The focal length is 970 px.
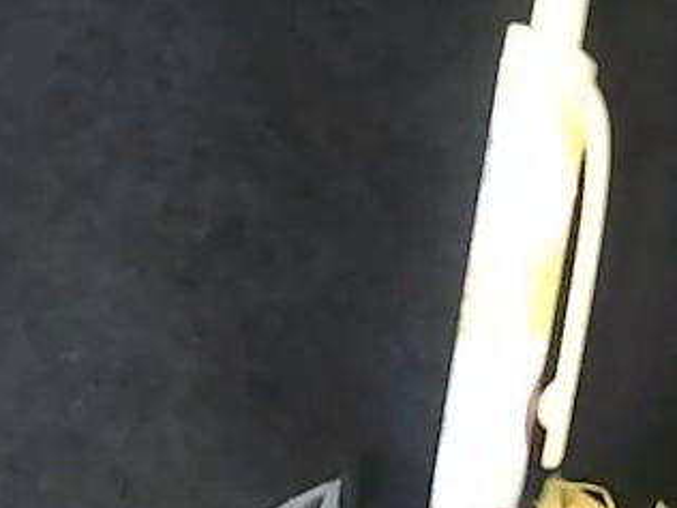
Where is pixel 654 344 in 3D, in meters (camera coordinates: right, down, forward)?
(0.041, 0.012, 0.123)

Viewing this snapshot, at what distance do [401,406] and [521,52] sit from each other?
48 millimetres

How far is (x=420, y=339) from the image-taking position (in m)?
0.127

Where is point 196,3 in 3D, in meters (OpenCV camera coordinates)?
(-0.017, -0.031, 0.123)

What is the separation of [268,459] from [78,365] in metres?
0.029

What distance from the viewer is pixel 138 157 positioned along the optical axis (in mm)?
128

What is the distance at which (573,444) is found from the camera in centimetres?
12.7

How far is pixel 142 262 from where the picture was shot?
131mm

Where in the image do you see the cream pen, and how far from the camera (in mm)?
[500, 303], 124 mm

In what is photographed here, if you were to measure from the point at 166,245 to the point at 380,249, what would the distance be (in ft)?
0.093

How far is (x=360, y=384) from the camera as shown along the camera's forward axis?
0.417ft

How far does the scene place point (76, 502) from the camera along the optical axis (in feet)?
0.455

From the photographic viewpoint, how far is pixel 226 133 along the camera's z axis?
12.5 cm

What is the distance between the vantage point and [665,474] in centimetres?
12.5

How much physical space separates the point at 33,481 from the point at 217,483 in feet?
0.087
